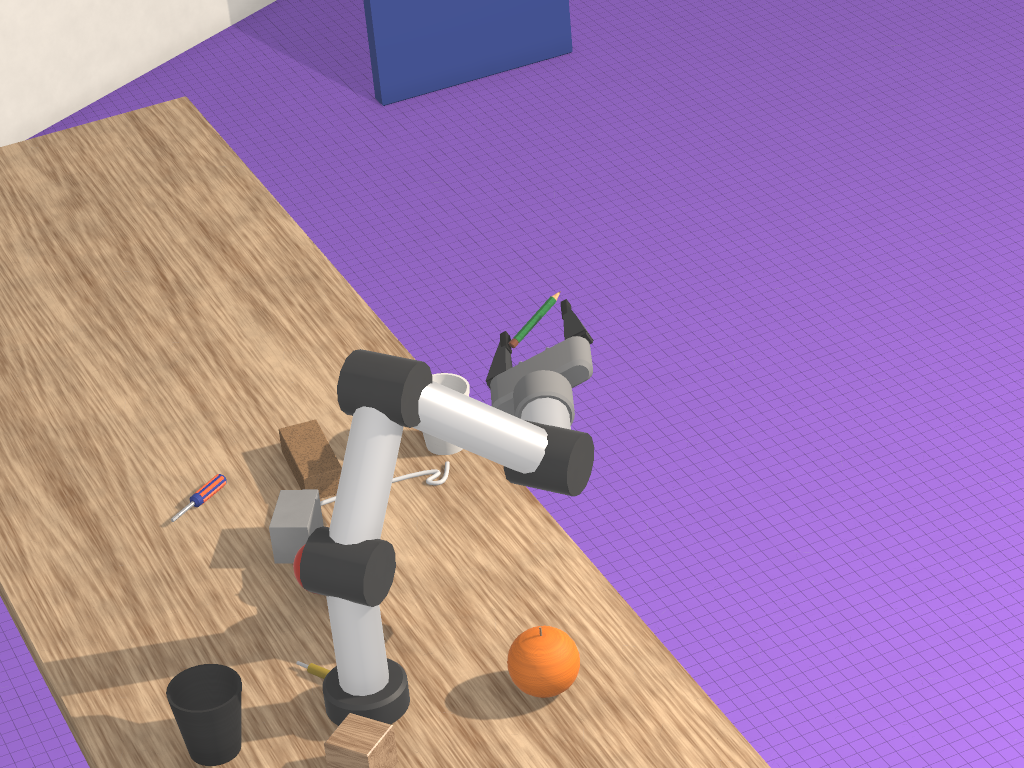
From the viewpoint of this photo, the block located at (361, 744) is 2.59 metres away.
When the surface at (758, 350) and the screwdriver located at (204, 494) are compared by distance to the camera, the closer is the screwdriver located at (204, 494).
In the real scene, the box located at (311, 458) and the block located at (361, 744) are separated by 0.54 metres, point to point.
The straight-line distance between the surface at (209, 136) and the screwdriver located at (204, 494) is 0.93 metres.
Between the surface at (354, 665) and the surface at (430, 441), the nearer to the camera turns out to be the surface at (354, 665).
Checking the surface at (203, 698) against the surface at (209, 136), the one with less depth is the surface at (203, 698).
